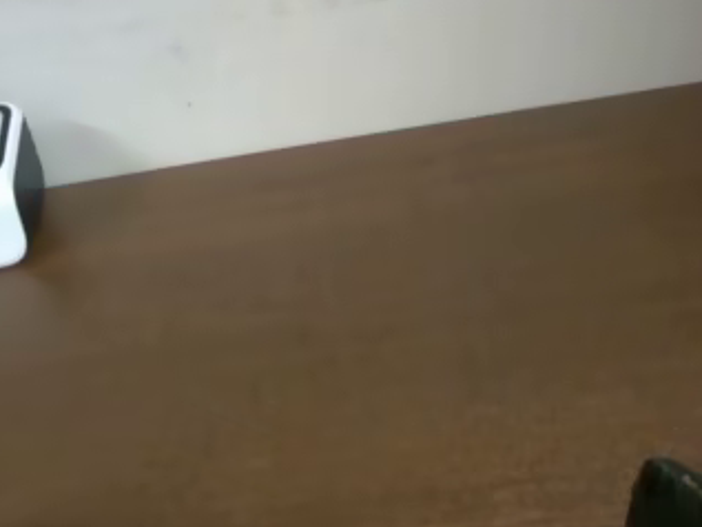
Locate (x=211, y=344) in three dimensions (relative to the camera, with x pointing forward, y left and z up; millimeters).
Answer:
(407, 80, -46)

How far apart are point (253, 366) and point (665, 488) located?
30.9cm

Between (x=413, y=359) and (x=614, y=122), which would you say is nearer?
(x=413, y=359)

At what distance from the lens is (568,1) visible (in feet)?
1.94

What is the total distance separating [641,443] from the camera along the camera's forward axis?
1.044 ft

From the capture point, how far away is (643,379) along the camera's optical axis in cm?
34.9

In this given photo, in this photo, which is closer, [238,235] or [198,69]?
[238,235]

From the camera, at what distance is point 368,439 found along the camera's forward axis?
0.34 metres

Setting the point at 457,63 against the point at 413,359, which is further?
the point at 457,63

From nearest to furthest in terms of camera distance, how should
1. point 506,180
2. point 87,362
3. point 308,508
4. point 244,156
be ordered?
1. point 308,508
2. point 87,362
3. point 506,180
4. point 244,156

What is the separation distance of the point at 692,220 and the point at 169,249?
1.113 ft

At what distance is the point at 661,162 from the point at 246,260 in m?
0.30

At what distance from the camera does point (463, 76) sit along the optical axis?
0.61 meters

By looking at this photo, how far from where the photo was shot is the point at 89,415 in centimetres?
36.7

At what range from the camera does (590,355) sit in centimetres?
36.6

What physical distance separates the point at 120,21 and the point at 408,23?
0.769ft

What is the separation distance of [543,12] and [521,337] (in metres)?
0.33

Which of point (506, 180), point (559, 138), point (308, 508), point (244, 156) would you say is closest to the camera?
point (308, 508)

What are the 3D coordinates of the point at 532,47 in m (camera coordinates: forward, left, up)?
(0.608, -0.149, 0.180)

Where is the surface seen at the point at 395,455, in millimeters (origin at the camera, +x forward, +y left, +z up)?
(326, -19, -84)

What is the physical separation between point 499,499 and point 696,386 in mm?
111

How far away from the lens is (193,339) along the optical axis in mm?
413

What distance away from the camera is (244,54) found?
58.4cm
